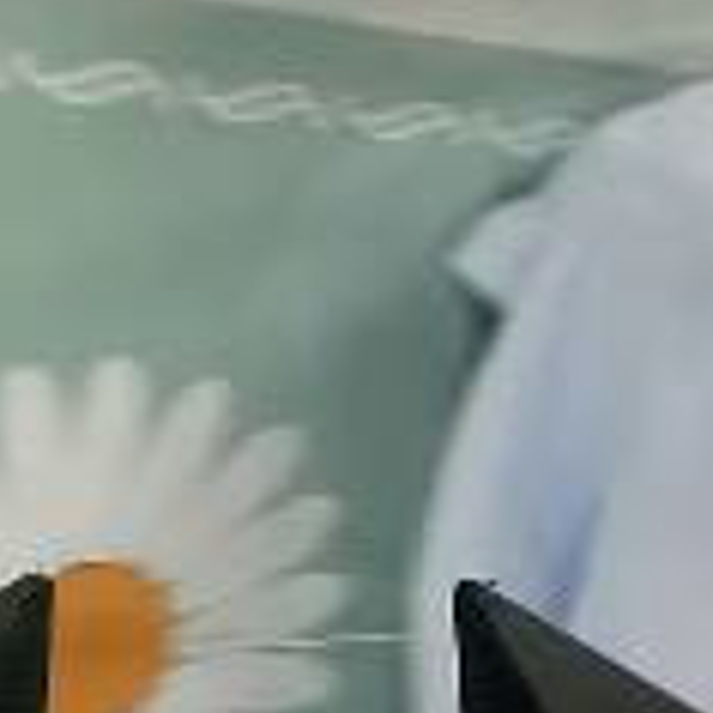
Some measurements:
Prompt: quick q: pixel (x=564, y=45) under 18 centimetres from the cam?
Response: No

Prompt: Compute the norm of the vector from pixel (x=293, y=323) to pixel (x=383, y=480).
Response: About 4.3 centimetres

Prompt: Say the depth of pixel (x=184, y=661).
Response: About 30.1 centimetres

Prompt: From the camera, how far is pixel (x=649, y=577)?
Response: About 36.3 centimetres

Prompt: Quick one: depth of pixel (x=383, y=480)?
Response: About 32.2 centimetres

